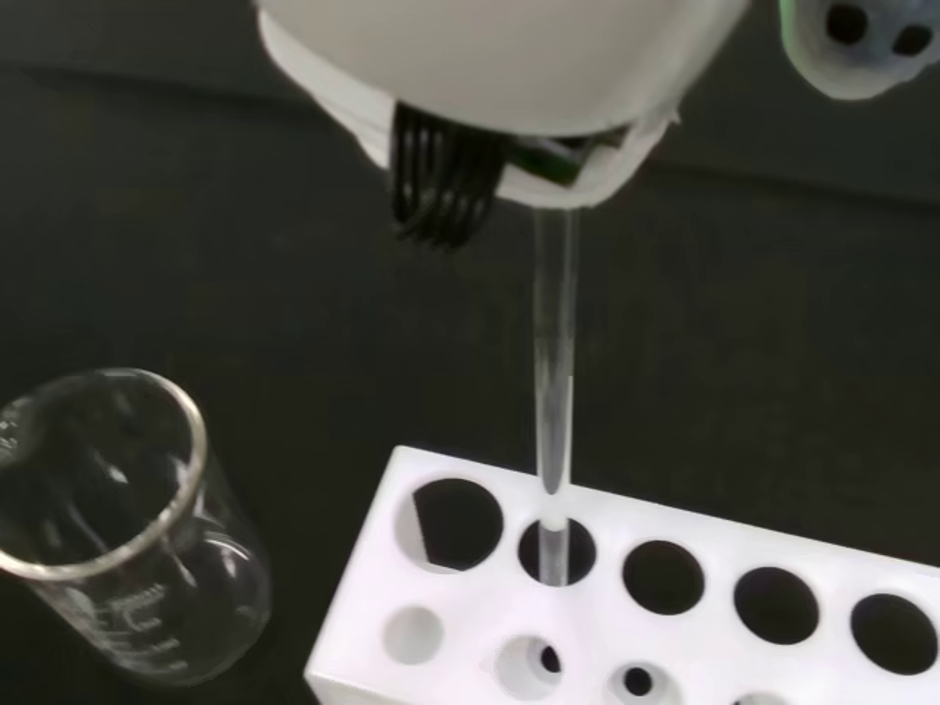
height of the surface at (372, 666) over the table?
9.0 cm
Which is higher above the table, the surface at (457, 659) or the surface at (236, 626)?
the surface at (457, 659)
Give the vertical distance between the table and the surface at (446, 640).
9.0 cm
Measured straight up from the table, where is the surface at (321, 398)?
0.0 cm
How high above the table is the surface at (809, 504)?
0.0 cm
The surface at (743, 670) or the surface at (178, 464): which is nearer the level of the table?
the surface at (178, 464)
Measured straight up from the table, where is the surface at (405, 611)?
8.8 cm
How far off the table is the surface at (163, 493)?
5.3 cm
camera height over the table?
30.7 cm
